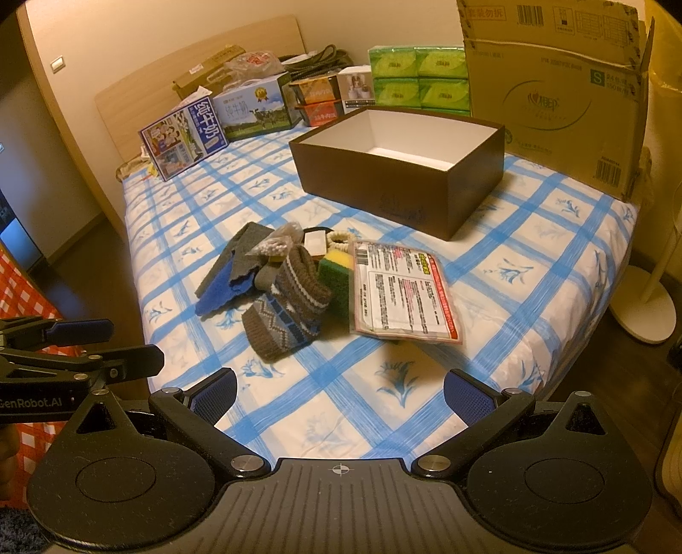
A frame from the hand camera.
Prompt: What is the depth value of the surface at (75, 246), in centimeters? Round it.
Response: 222 cm

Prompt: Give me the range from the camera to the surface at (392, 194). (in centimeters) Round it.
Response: 48 cm

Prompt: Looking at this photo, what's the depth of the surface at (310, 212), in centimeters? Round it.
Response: 59 cm

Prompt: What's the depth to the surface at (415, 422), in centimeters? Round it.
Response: 29 cm

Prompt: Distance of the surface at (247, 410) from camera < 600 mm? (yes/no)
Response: yes

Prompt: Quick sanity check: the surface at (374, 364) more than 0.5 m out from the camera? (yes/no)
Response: no

